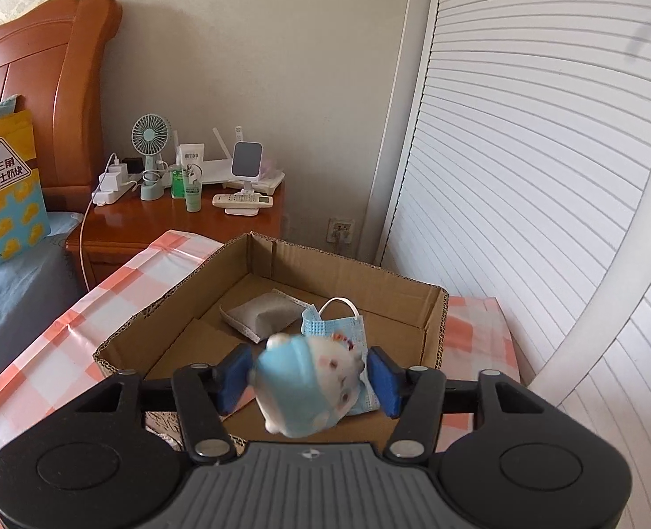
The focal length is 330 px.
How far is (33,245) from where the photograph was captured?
53.6cm

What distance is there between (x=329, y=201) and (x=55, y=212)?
2.711 ft

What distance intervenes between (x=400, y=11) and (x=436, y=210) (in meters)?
0.59

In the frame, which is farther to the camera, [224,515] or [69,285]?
[69,285]

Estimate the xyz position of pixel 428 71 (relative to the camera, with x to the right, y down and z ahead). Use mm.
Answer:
(279, -519, 751)

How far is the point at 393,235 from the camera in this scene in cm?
98.8

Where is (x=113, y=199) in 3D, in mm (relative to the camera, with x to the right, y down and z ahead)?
(-524, -166, 691)

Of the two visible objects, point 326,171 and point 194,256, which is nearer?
point 194,256

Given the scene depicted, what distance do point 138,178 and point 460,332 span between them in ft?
2.81

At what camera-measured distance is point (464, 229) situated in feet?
1.94

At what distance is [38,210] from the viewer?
53.5 cm

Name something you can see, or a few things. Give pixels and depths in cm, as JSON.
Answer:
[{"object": "blue-and-white plush toy", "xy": [310, 385], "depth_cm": 10.8}, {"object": "box", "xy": [437, 321], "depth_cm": 32.2}]

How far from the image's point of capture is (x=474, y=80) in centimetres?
53.8

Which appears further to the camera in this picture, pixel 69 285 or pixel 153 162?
pixel 153 162

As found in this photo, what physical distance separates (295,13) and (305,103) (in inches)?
10.75

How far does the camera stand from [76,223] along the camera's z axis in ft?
2.11

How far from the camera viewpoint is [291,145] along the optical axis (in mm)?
925

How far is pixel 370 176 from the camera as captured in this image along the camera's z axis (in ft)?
3.29
